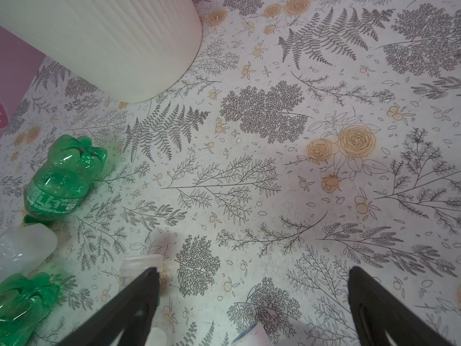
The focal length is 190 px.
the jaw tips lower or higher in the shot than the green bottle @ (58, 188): lower
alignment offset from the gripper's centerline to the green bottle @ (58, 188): 26.3 centimeters left and 5.3 centimeters down
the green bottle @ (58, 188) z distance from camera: 26.3 centimeters
